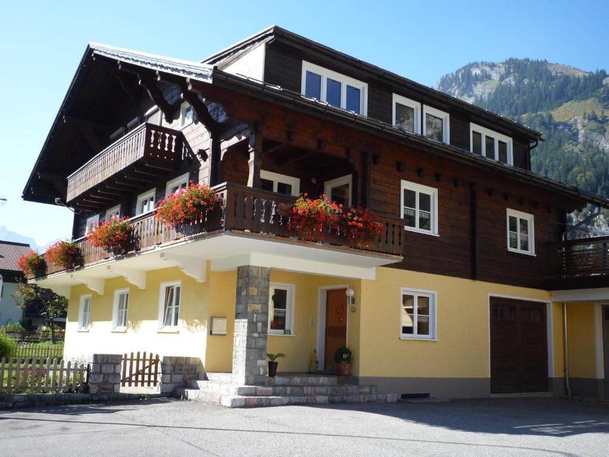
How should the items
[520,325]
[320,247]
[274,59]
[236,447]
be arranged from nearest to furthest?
[236,447], [320,247], [274,59], [520,325]

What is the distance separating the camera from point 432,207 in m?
17.5

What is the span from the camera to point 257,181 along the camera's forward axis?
13.1m

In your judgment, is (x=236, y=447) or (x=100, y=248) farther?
(x=100, y=248)

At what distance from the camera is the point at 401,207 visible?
653 inches

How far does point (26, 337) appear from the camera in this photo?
125 ft

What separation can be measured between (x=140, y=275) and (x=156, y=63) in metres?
6.45

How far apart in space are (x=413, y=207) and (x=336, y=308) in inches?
138

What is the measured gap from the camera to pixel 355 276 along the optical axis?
49.9 ft

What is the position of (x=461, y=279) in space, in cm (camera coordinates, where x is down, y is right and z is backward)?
(145, 448, -1769)

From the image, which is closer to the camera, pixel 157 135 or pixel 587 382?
pixel 157 135

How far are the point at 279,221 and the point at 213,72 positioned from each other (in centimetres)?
325

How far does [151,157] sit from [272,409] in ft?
25.1

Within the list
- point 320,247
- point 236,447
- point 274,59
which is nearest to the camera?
point 236,447

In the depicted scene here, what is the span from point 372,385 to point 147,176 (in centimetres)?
875

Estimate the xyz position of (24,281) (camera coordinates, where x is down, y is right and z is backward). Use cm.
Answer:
(352, -1853, -4097)

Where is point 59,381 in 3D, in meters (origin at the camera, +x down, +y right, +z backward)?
(3.16, -5.08, -12.82)

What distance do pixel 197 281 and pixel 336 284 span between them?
11.7 feet

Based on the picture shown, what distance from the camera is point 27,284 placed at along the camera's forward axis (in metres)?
38.1

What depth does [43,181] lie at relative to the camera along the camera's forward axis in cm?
2506

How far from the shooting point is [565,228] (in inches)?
845

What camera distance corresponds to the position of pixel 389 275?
52.4 feet

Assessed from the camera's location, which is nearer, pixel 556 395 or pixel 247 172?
pixel 247 172
